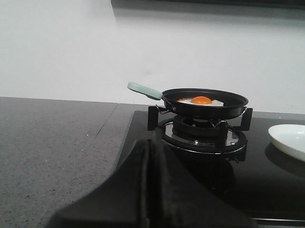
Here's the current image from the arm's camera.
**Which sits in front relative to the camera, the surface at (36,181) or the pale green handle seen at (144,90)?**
The surface at (36,181), by the look of it.

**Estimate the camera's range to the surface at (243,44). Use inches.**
Around 27.7 inches.

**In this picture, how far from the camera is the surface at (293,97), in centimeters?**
Depth: 74.5 centimeters.

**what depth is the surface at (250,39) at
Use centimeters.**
Its depth is about 70.0 centimeters.

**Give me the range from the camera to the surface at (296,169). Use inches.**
14.3 inches, roughly.

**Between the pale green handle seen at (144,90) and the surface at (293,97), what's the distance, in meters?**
roughly 0.586 meters

